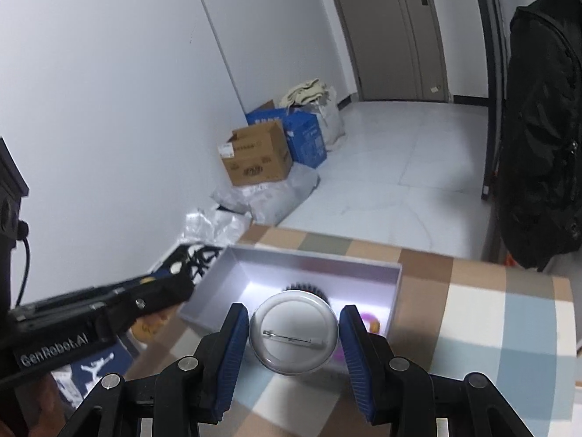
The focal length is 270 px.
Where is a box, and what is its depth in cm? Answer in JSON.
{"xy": [218, 279], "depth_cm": 27.2}
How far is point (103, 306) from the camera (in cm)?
9.0
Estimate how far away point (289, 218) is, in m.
1.130
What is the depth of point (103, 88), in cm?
66.1
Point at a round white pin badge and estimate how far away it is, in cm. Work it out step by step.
Position in the image: (294, 334)
Opposite edges: (250, 332), (337, 332)
Span in pixels = 337 − 250 = 87 px
True span ≈ 3.8 cm
Depth = focal length × true span ÷ span in pixels = 270 × 3.8 ÷ 87 = 11.8 cm
